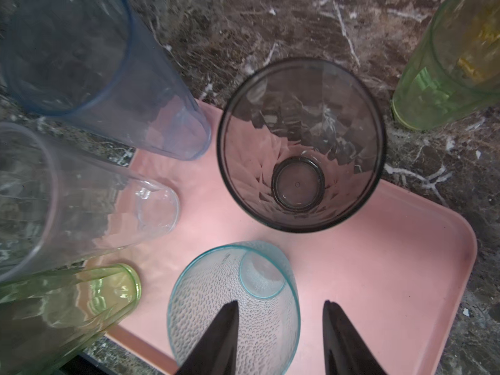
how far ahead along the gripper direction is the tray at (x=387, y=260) 11.0 cm
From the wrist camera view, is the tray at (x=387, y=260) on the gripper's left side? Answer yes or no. no
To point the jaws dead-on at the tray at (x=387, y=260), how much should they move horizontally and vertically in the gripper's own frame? right: 11.8 cm and down: 7.4 cm
